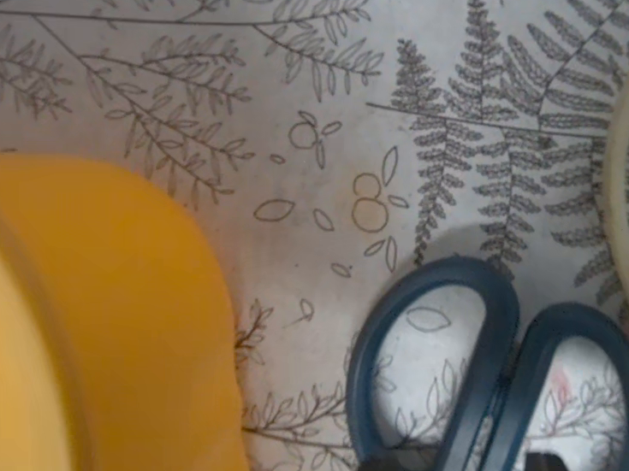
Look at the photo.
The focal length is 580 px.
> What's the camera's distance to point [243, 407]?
Roughly 15.8cm from the viewpoint.
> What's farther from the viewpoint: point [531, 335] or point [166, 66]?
I think point [166, 66].
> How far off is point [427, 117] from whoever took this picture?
It's about 12.9cm away.
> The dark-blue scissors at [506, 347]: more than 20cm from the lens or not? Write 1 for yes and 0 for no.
0
